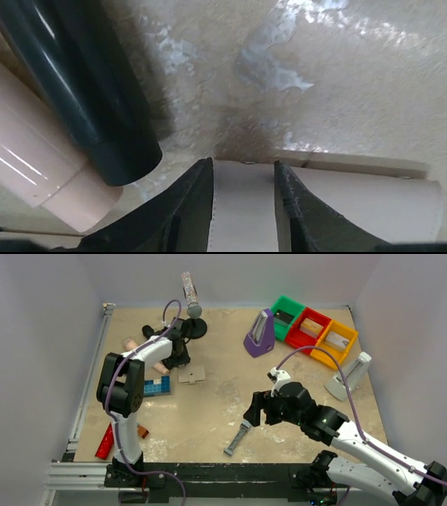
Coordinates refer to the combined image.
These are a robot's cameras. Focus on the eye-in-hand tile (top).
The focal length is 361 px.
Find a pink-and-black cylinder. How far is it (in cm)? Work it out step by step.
Position in the image: (63, 76)
Opposite edges: (12, 49), (101, 7)
Size in pixels = √((101 − 12)² + (49 − 7)²) = 98 px
Real size ≈ 3.0 cm
Distance from the camera = focal length × real size / size in pixels = 361 × 3.0 / 98 = 11.1 cm
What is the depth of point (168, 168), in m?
0.162
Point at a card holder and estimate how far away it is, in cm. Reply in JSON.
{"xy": [367, 206], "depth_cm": 16.1}
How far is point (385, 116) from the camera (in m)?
0.158
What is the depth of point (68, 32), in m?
0.108
